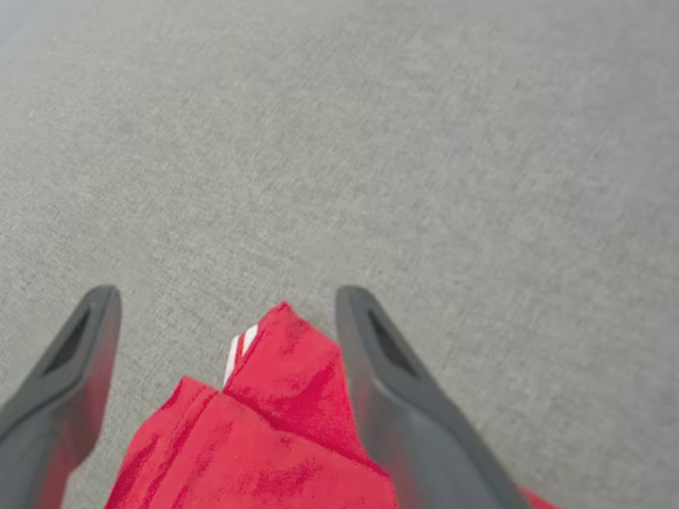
Operator: Distance of the surface at (379,74) from the lens? A rough figure will do. Reply in plain English.
Robot: The depth of the surface at (379,74) is 323 mm.
Operator: Pick the farther one: the surface at (426,329) or the surface at (222,418). Reply in plain English.
Robot: Of the surface at (426,329) and the surface at (222,418), the one farther from the camera is the surface at (426,329).
Operator: What's the distance to the surface at (666,353) from the camera position? A rough figure will do. Reply in plain English.
Robot: The surface at (666,353) is at a depth of 208 mm.
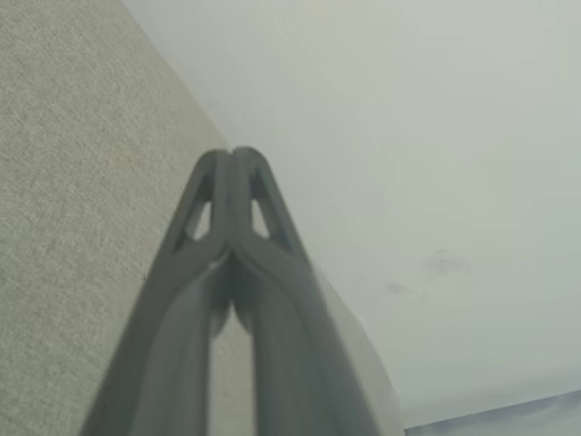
Operator: Distance of the surface at (198,1) from the lens? A rough figure will do. Reply in plain English.
Robot: The depth of the surface at (198,1) is 589 mm.
Operator: Pick the farther one: the surface at (304,44) or the surface at (436,376). Reply in plain English.
Robot: Of the surface at (304,44) and the surface at (436,376), the one farther from the camera is the surface at (436,376).
Operator: What's the distance to the surface at (308,5) from the camera position? A rough figure will do. Reply in plain English.
Robot: The surface at (308,5) is at a depth of 601 mm.
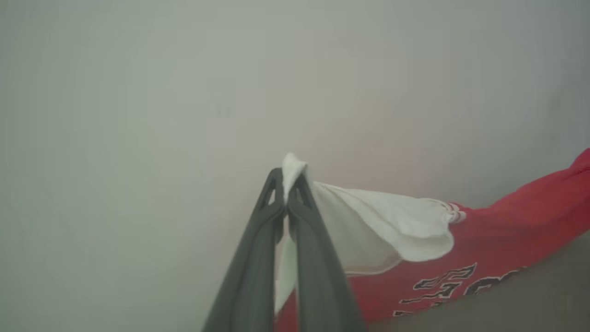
Operator: Distance of the surface at (161,225) from the lens? A rough figure will do. Reply in plain English.
Robot: The depth of the surface at (161,225) is 326 mm.
Operator: Pick the farther one: the surface at (356,26) or the surface at (166,285). Reply in plain English.
Robot: Of the surface at (356,26) and the surface at (166,285), the one farther from the camera is the surface at (166,285).
Operator: What's the distance to the surface at (63,113) from the camera position? A rough figure will do. Reply in plain English.
Robot: The surface at (63,113) is at a depth of 257 mm.
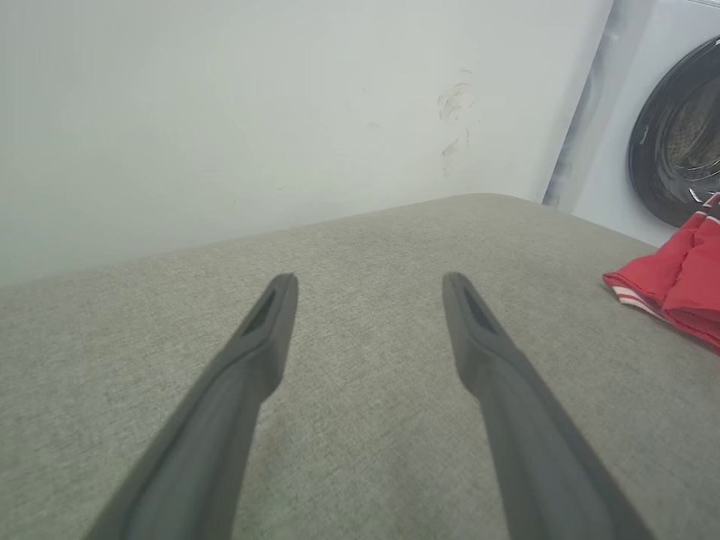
Operator: Distance of the surface at (118,162) from the lens? A rough figure will do. Reply in plain English.
Robot: The depth of the surface at (118,162) is 408 mm.
Operator: Pick the farther one: the pale wall at (205,112) or the surface at (235,383). Reply in plain English.
Robot: Of the pale wall at (205,112) and the surface at (235,383), the one farther from the camera is the pale wall at (205,112).
Operator: What's the distance to the surface at (285,19) from the camera position? A rough figure will do. Reply in plain English.
Robot: The surface at (285,19) is at a depth of 442 mm.
